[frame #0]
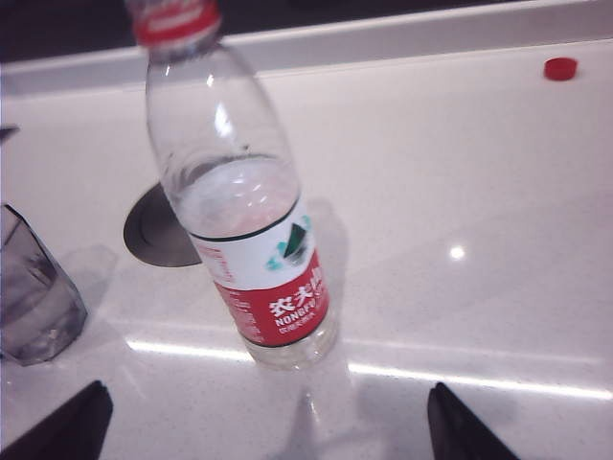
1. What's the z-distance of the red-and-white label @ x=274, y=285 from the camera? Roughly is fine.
Maybe 23 centimetres.
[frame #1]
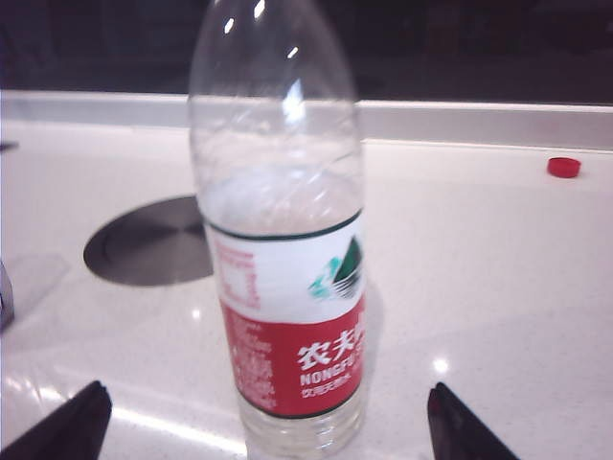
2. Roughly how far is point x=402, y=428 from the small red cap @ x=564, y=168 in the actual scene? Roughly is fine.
They're about 40 centimetres apart.
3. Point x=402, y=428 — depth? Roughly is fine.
About 23 centimetres from the camera.
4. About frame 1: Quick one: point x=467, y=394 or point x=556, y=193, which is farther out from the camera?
It's point x=556, y=193.
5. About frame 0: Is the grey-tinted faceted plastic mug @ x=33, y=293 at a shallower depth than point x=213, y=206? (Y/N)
N
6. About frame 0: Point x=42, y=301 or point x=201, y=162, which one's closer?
The closer one is point x=201, y=162.
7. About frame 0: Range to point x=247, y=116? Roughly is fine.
Somewhere near 18 centimetres.
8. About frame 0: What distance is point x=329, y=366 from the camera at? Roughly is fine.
Roughly 29 centimetres from the viewpoint.
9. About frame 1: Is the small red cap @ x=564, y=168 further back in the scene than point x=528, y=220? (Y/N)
Y
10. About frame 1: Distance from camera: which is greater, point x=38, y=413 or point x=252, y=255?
I think point x=38, y=413.
